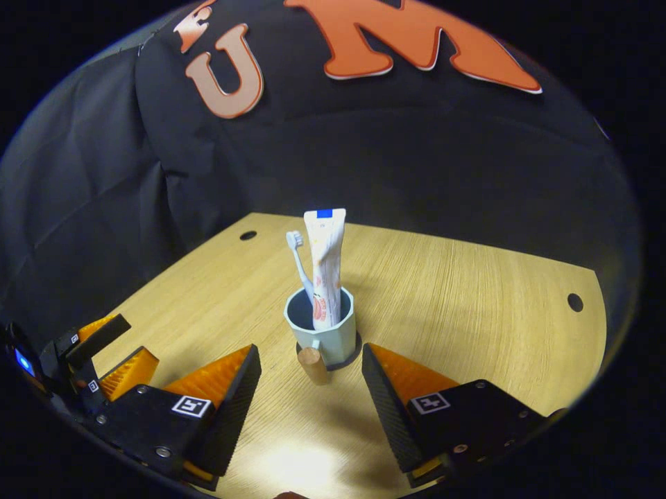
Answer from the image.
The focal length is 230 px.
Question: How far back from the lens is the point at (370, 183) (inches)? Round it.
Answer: About 17 in.

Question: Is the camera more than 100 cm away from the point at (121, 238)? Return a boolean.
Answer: false

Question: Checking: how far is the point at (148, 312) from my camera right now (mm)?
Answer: Roughly 361 mm from the viewpoint.

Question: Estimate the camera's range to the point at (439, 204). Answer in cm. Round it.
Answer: It's about 39 cm away.

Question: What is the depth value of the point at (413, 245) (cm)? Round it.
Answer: Around 44 cm.

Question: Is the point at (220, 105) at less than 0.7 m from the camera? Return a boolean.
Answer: true

